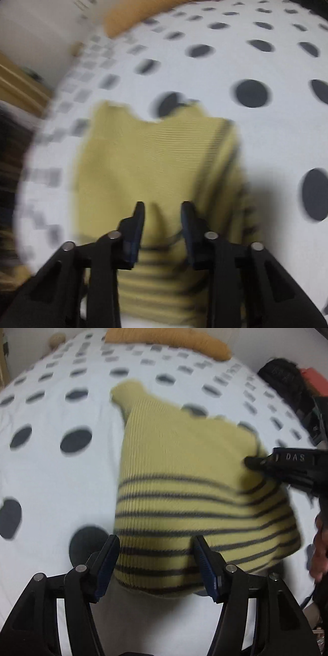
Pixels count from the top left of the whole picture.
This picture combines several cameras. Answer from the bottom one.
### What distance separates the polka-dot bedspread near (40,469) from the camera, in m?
0.180 m

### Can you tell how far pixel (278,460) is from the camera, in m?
0.146 m

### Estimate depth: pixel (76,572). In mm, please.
65 mm

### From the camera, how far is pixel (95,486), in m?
0.190 m

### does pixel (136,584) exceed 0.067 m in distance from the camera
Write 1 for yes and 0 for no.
1

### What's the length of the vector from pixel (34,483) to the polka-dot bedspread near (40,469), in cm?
2.4 cm

